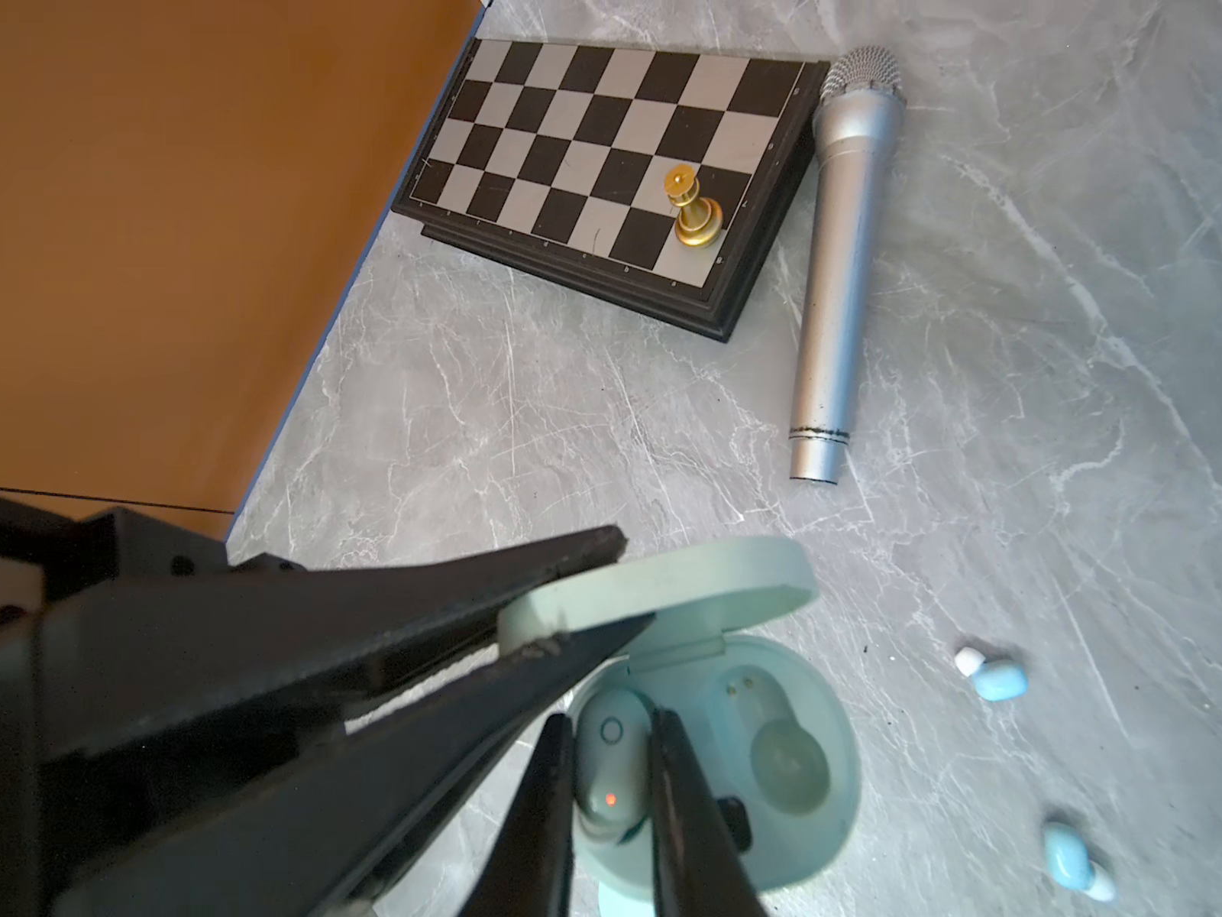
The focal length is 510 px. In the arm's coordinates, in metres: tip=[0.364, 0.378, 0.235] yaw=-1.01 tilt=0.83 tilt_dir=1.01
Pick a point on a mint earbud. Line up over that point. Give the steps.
Mint earbud: pixel (612, 774)
Spot straight below the gripper: (610, 735)
Offset right in the image ≈ 0.001 m
Offset up in the image ≈ -0.006 m
Image right, in the arm's axes = (cos(yaw), sin(yaw)) = (cos(-1.01), sin(-1.01)) = (0.532, -0.847)
Image up, in the arm's axes = (-sin(yaw), cos(yaw)) = (0.847, 0.532)
Move = offset right × image right + offset up × image up = 0.001 × (0.532, -0.847) + (-0.006) × (0.847, 0.532) = (-0.005, -0.004) m
New position = tip + move = (0.364, 0.378) + (-0.005, -0.004) = (0.359, 0.374) m
Distance to move = √((-0.005)² + (-0.004)²) = 0.006 m
Lined up already (within 0.02 m)? 0.006 < 0.02, so yes
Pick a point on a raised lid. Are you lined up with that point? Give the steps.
Raised lid: pixel (659, 587)
Spot straight below the gripper: (610, 735)
Offset right in the image ≈ 0.018 m
Offset up in the image ≈ 0.024 m
Image right, in the arm's axes = (cos(yaw), sin(yaw)) = (cos(-1.01), sin(-1.01)) = (0.532, -0.847)
Image up, in the arm's axes = (-sin(yaw), cos(yaw)) = (0.847, 0.532)
Move = offset right × image right + offset up × image up = 0.018 × (0.532, -0.847) + 0.024 × (0.847, 0.532) = (0.030, -0.002) m
New position = tip + move = (0.364, 0.378) + (0.030, -0.002) = (0.394, 0.376) m
Distance to move = √(0.030² + (-0.002)²) = 0.030 m
Lined up (within 0.02 m)? 0.030 ≥ 0.02, so no
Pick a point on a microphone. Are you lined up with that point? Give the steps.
Microphone: pixel (841, 262)
Spot straight below the gripper: (610, 735)
Offset right in the image ≈ 0.055 m
Offset up in the image ≈ 0.186 m
Image right, in the arm's axes = (cos(yaw), sin(yaw)) = (cos(-1.01), sin(-1.01)) = (0.532, -0.847)
Image up, in the arm's axes = (-sin(yaw), cos(yaw)) = (0.847, 0.532)
Move = offset right × image right + offset up × image up = 0.055 × (0.532, -0.847) + 0.186 × (0.847, 0.532) = (0.187, 0.052) m
New position = tip + move = (0.364, 0.378) + (0.187, 0.052) = (0.551, 0.430) m
Distance to move = √(0.187² + 0.052²) = 0.194 m
Lined up (within 0.02 m)? 0.194 ≥ 0.02, so no
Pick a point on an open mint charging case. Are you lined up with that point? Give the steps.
Open mint charging case: pixel (810, 841)
Spot straight below the gripper: (610, 735)
Offset right in the image ≈ 0.033 m
Offset up in the image ≈ -0.016 m
Image right, in the arm's axes = (cos(yaw), sin(yaw)) = (cos(-1.01), sin(-1.01)) = (0.532, -0.847)
Image up, in the arm's axes = (-sin(yaw), cos(yaw)) = (0.847, 0.532)
Move = offset right × image right + offset up × image up = 0.033 × (0.532, -0.847) + (-0.016) × (0.847, 0.532) = (0.004, -0.036) m
New position = tip + move = (0.364, 0.378) + (0.004, -0.036) = (0.368, 0.342) m
Distance to move = √(0.004² + (-0.036)²) = 0.036 m
Lined up (within 0.02 m)? 0.036 ≥ 0.02, so no
